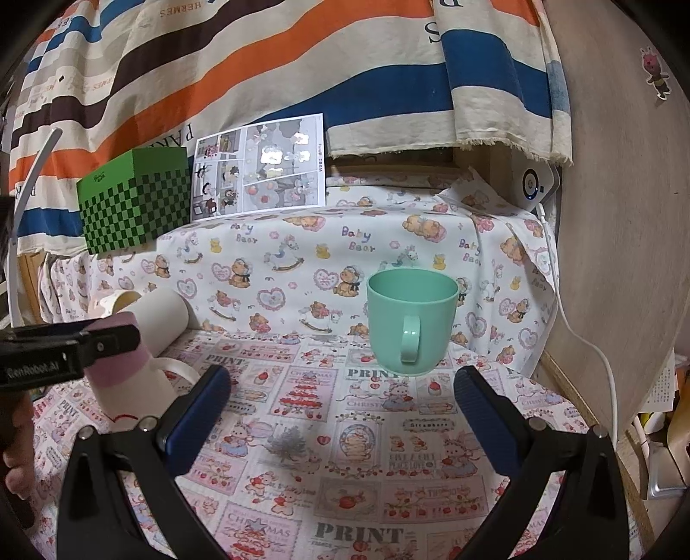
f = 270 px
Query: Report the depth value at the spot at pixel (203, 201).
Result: 368 millimeters
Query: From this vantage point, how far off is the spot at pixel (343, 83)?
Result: 270 millimeters
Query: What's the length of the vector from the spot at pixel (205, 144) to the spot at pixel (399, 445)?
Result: 499 millimeters
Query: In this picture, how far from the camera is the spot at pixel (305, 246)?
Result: 285 millimeters
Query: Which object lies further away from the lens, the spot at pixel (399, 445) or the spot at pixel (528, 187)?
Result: The spot at pixel (528, 187)
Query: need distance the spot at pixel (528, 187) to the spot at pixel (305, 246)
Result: 302 millimeters
